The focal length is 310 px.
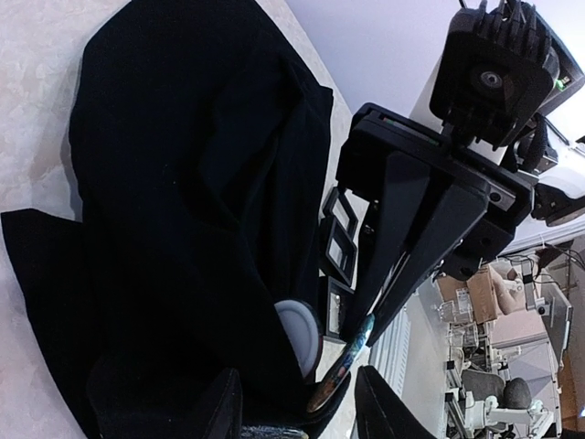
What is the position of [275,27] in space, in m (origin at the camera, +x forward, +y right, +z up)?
(0.463, -0.025, 0.309)

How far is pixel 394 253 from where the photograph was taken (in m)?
0.120

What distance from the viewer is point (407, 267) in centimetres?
11.7

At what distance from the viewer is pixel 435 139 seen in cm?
14.6

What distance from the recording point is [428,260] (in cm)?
11.7

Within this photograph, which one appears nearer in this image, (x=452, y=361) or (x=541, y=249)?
(x=541, y=249)

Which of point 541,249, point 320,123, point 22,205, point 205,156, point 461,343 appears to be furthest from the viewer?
point 461,343

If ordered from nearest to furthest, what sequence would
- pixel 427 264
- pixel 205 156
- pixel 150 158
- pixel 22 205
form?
pixel 427 264 < pixel 22 205 < pixel 150 158 < pixel 205 156

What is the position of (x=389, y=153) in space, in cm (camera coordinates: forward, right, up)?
(14.1, 4.6, 2.9)

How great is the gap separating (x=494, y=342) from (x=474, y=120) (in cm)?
423.3

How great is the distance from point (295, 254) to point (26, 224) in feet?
0.793

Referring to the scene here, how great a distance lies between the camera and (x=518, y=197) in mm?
130

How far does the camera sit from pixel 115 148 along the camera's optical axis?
184mm

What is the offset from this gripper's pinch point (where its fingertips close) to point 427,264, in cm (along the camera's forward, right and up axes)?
(2.4, 5.3, 3.4)

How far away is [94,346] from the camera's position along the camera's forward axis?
151 mm

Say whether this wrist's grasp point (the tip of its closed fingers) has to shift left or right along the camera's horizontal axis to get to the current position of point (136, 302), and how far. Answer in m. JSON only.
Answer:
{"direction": "left", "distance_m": 0.087}

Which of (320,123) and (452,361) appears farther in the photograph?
(452,361)

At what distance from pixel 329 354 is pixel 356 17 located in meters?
0.636

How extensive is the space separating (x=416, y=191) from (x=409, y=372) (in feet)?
1.817

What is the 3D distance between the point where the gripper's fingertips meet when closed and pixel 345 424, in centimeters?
32.4

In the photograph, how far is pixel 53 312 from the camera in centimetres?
13.6

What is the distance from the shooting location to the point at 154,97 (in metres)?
0.232

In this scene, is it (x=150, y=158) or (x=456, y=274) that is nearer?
(x=456, y=274)

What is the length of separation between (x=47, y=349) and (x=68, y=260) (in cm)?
5.3

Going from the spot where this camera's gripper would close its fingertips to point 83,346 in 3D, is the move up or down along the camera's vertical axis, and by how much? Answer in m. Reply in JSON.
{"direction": "down", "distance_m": 0.021}

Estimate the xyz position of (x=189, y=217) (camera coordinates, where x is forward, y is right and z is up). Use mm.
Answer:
(217, -71, 0)

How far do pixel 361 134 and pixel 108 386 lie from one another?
0.581 feet
